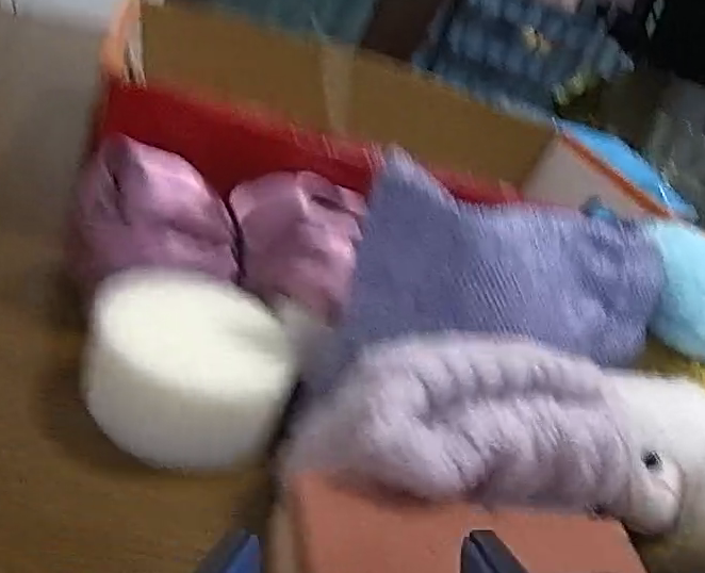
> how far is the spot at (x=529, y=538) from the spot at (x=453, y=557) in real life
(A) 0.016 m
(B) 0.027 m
(B)
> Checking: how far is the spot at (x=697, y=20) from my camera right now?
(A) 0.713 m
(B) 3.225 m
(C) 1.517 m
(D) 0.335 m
(B)
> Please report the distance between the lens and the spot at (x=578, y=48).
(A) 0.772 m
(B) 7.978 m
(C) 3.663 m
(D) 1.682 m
(C)
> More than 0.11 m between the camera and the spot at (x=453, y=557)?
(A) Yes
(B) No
(A)
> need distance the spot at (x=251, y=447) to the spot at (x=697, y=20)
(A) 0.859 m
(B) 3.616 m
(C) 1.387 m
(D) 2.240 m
(B)
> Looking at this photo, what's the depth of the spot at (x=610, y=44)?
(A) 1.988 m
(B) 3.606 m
(B)
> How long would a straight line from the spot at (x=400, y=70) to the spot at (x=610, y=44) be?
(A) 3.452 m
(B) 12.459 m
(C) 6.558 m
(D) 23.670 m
(A)
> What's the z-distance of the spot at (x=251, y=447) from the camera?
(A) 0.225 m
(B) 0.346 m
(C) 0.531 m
(A)
